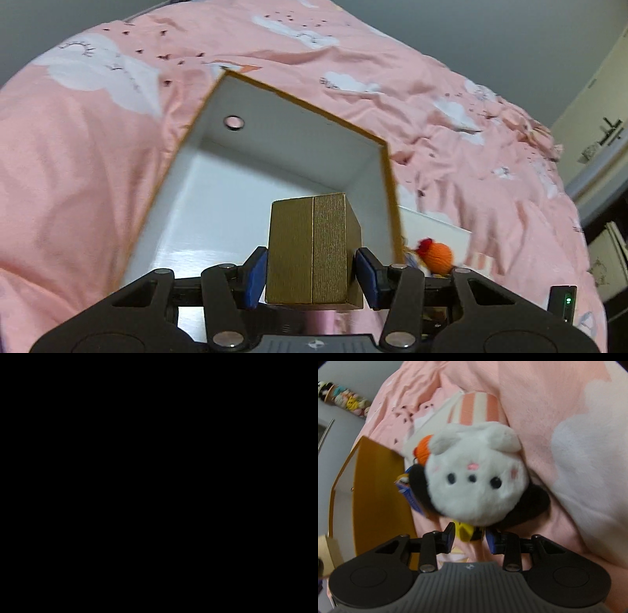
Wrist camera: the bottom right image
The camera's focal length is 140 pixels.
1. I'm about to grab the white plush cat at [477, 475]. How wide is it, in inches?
2.9 in
